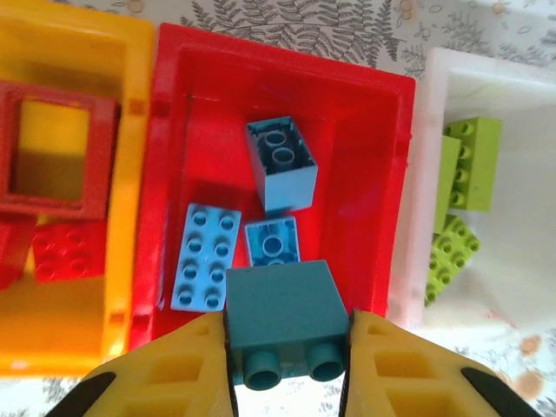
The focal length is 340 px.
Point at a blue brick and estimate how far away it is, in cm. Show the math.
Pixel: (287, 317)
Edges: (225, 331), (349, 319)
Span in pixels = √((349 - 225)² + (331 - 319)²) = 125 px
Actual span ≈ 3.1 cm
Depth = focal length × actual span / span in pixels = 340 × 3.1 / 125 = 8.4 cm
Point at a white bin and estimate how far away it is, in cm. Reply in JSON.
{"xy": [417, 174], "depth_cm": 16.8}
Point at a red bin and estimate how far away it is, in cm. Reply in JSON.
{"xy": [365, 113], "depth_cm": 18.9}
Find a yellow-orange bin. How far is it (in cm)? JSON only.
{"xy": [130, 130], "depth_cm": 13.5}
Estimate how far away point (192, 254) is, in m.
0.20
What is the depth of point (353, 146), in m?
0.20
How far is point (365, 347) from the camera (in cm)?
7.0
